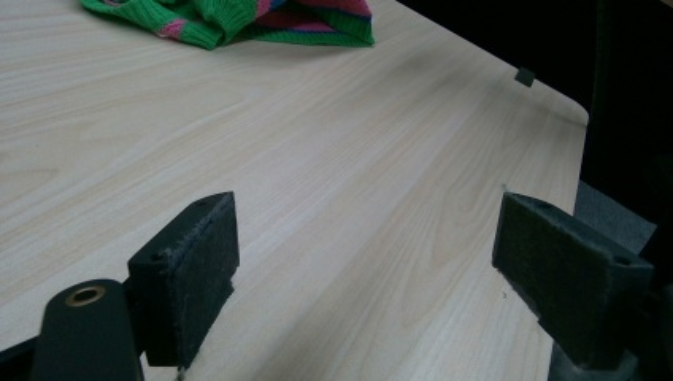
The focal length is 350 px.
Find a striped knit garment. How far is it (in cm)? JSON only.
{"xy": [202, 23], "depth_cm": 25.8}
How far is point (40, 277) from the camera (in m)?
0.129
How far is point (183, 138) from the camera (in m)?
0.195
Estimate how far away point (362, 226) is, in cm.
19.1
